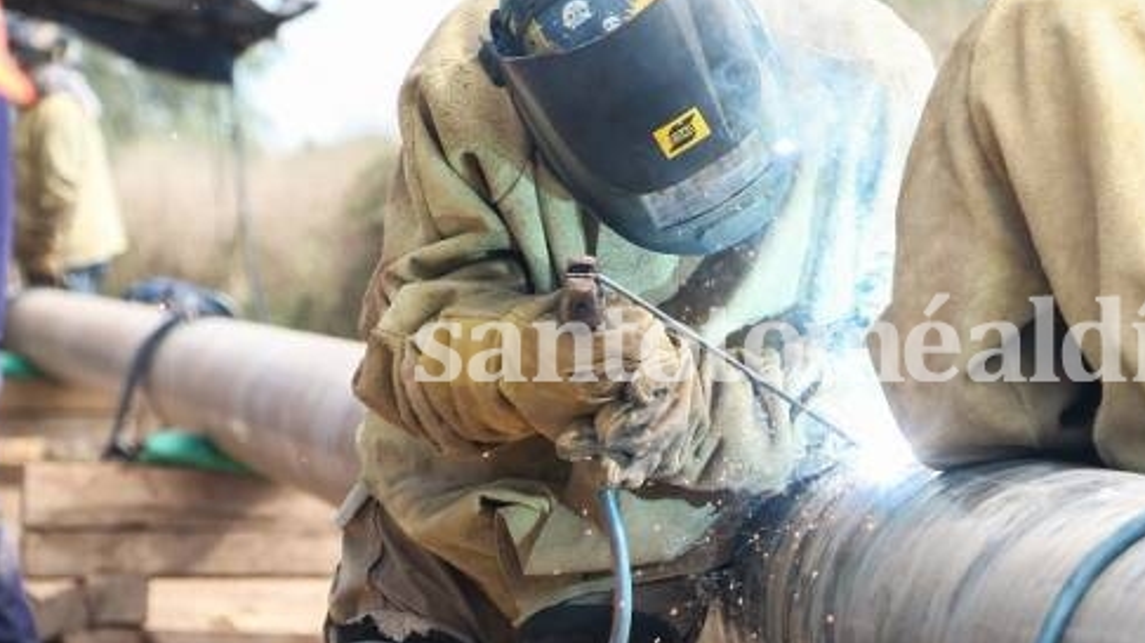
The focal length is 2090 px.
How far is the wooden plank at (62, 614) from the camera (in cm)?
667.6
